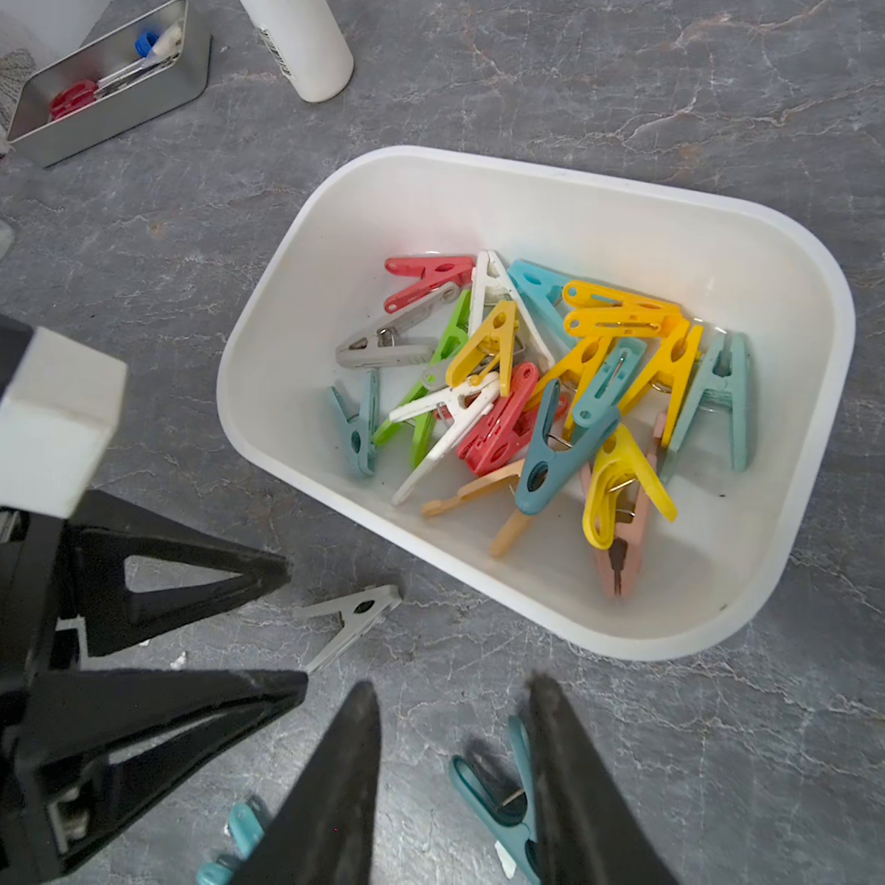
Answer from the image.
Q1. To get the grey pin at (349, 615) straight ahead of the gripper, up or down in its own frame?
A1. Down

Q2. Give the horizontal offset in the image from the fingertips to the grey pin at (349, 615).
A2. 49 mm left

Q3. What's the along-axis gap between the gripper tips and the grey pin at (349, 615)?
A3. About 124 mm

